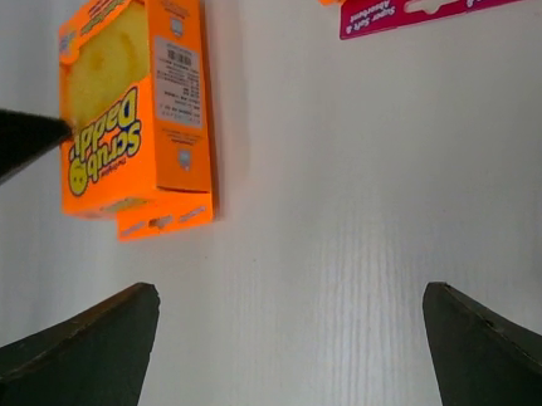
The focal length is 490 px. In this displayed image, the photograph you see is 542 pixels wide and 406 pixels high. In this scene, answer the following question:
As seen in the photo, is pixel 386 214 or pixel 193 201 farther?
pixel 193 201

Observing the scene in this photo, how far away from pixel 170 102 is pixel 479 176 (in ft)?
0.565

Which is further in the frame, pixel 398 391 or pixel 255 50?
pixel 255 50

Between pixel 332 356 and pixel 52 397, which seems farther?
pixel 332 356

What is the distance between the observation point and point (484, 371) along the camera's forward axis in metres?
0.099

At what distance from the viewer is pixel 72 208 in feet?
1.074

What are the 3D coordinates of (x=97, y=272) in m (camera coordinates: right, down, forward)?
(-0.137, 0.055, 0.396)

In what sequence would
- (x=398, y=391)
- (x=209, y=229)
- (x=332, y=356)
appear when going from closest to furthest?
1. (x=398, y=391)
2. (x=332, y=356)
3. (x=209, y=229)

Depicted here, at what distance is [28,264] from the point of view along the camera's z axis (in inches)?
18.59

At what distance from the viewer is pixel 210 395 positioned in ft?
1.002

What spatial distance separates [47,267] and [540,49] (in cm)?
41.7

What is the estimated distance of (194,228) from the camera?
0.323 metres

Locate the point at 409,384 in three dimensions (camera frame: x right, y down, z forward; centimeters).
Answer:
(6.4, 8.4, 22.1)

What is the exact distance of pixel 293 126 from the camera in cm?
27.5

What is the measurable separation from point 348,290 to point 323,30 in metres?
0.138

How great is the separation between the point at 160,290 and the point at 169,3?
18.5 cm

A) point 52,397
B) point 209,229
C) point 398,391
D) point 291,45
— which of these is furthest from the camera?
point 209,229

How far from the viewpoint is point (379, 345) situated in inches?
9.16

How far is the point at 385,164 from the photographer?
9.33 inches

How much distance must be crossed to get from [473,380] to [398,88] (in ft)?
0.529

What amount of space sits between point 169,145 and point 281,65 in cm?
7.7

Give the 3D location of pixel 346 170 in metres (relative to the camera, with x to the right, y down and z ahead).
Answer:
(0.039, -0.017, 0.251)

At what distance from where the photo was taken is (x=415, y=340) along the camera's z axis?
0.221 metres
